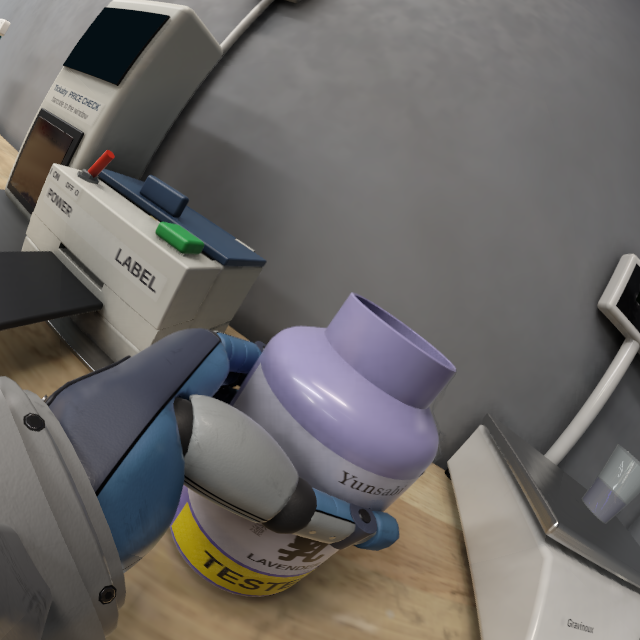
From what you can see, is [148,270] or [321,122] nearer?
[148,270]

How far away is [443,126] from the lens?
1.200 feet

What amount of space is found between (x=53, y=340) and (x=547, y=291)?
54.3 centimetres

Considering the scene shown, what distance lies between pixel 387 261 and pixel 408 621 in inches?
14.75

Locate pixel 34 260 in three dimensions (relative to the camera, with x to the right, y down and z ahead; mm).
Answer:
(-210, -44, 177)

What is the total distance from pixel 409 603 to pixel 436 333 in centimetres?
31.7

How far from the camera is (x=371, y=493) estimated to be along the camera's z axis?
9.9cm

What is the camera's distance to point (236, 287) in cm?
29.8

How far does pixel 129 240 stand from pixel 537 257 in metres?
0.459

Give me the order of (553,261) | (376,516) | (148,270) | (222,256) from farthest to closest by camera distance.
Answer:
1. (553,261)
2. (222,256)
3. (148,270)
4. (376,516)

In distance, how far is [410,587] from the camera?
0.588 feet

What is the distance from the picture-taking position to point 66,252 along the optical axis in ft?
0.681

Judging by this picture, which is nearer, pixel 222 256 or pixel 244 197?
pixel 222 256

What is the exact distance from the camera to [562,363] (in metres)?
0.389

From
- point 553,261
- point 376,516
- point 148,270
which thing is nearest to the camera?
point 376,516

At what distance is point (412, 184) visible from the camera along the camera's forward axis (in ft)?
1.264

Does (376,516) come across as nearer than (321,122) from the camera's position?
Yes

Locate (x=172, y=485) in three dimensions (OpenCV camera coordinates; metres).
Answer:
(-0.032, 0.036, 0.061)

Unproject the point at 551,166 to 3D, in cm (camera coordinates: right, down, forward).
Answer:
(32.4, -21.5, 35.0)

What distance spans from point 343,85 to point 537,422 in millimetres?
560

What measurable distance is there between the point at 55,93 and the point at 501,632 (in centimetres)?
65.1

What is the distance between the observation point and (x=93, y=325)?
0.207m

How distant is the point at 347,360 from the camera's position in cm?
11.0
